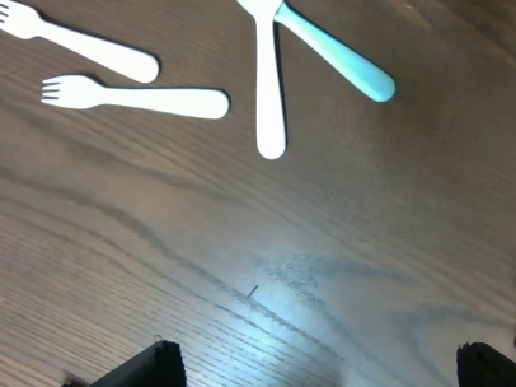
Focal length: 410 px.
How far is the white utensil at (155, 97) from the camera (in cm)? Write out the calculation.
True span ≈ 16.1 cm
Edges: (41, 89), (229, 103)
Apparent span = √((229 − 41)² + (103 − 89)²) = 189 px
Distance = focal length × true span / apparent span = 410 × 16.1 / 189 = 34.9 cm
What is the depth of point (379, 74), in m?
0.317
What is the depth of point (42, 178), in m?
0.346
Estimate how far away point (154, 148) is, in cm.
33.7
